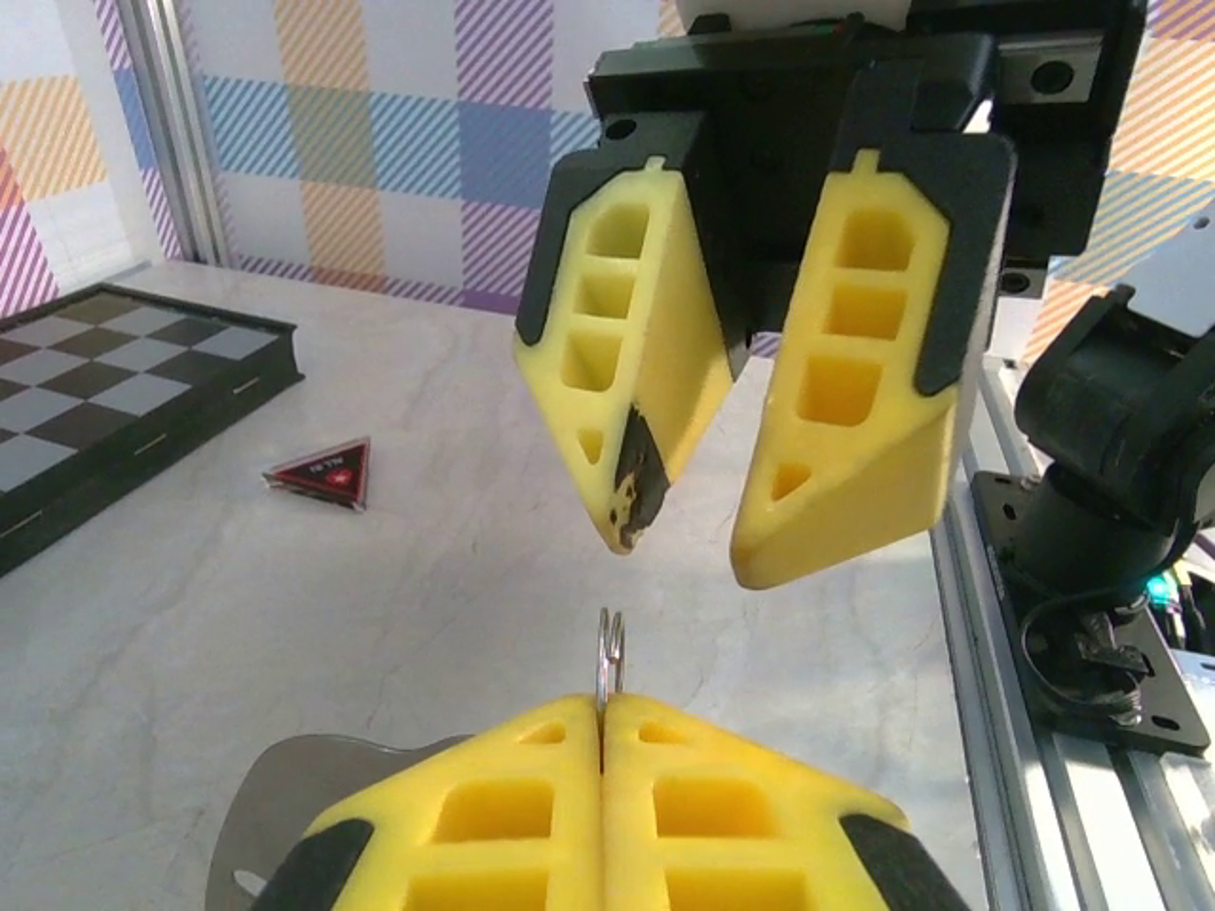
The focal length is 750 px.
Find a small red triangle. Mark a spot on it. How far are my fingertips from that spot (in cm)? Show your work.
Where the fingertips would meet: pixel (603, 739), depth ≈ 9.3 cm
Small red triangle: pixel (325, 473), depth ≈ 43.8 cm
Ahead = object depth − fingertip depth = 43.8 − 9.3 = 34.5 cm
Right of the fingertips ≈ -16.0 cm
Down from the fingertips ≈ -2.6 cm
Straight-line distance = √(ahead² + right² + down²) = √(34.5² + (-16.0)² + (-2.6)²) = 38.1 cm
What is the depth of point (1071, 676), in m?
0.337
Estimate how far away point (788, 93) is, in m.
0.129
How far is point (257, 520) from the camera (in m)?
0.410
